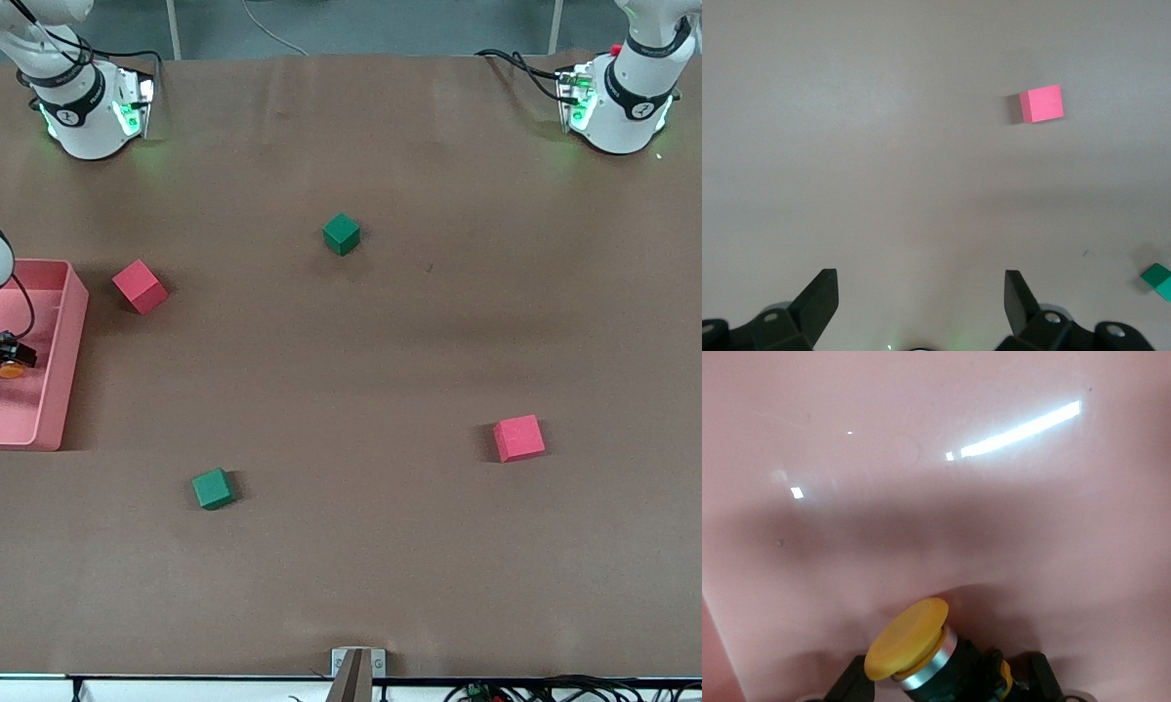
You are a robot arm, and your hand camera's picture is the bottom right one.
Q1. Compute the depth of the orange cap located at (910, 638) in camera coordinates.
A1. 12.4 cm.

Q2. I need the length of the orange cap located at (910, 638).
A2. 4.0 cm.

